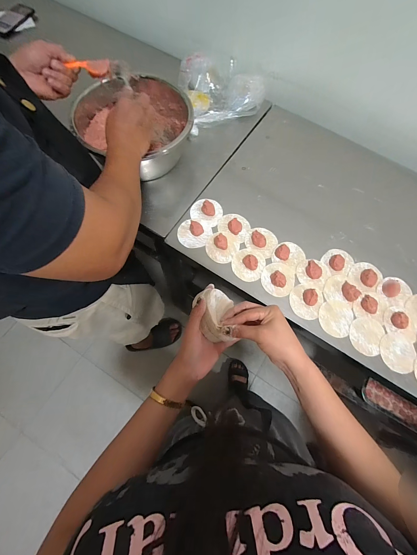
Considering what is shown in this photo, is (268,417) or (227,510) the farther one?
(268,417)

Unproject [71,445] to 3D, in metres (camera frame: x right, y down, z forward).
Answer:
(-0.637, 0.778, 1.149)

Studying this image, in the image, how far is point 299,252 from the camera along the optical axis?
0.62 metres

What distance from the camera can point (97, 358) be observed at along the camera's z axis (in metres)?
1.22

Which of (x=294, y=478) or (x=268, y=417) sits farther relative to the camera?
(x=268, y=417)

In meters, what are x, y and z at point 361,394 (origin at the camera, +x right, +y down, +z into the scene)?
(0.506, 0.387, 0.821)

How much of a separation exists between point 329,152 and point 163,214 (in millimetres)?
518

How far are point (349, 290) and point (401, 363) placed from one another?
185 mm

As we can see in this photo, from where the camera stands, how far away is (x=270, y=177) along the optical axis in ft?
2.33

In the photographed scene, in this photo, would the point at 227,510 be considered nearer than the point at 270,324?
Yes

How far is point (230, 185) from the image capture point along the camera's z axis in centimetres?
68.8

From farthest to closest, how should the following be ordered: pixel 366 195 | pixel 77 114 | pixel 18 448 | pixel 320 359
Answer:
pixel 18 448 → pixel 320 359 → pixel 366 195 → pixel 77 114

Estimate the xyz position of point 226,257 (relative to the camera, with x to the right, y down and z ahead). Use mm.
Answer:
(44, -49, 603)

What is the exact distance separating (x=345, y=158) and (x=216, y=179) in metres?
0.38

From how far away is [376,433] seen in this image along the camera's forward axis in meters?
1.18

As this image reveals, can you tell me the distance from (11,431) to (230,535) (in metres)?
1.42

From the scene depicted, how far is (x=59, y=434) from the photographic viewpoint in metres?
1.15

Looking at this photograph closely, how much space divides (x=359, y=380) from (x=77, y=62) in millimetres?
1151

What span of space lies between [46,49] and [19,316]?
52.1 cm

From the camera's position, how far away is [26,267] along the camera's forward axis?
0.25 metres

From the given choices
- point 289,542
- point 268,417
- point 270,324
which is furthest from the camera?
point 268,417

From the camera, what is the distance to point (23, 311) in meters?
0.49

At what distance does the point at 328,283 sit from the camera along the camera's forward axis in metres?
0.59
